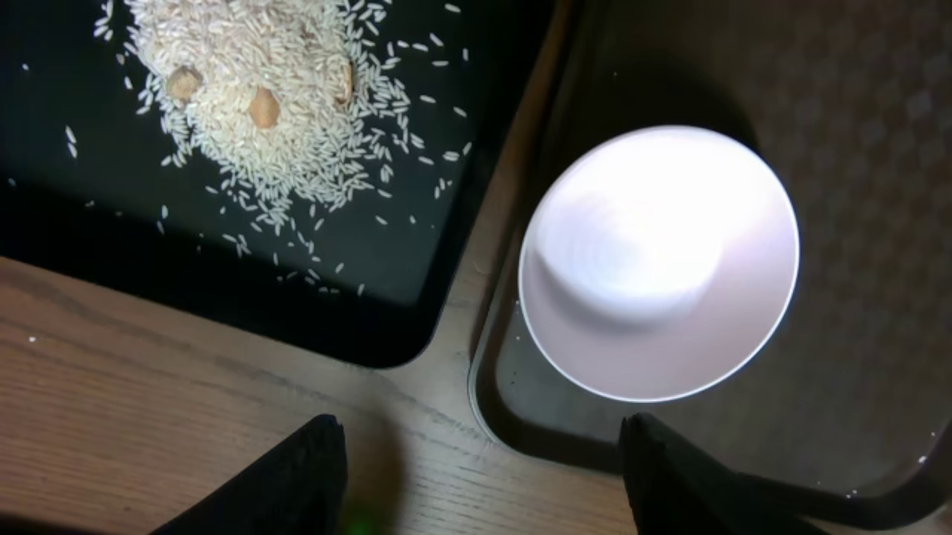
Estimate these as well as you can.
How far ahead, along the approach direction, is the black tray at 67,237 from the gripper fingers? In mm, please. 142 millimeters
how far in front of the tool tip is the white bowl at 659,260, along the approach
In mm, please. 149 millimeters
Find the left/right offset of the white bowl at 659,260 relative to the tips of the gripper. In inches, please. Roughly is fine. right by 4 inches
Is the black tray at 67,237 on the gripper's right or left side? left
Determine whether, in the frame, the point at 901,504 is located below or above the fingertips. below
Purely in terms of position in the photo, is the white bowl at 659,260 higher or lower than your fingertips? higher
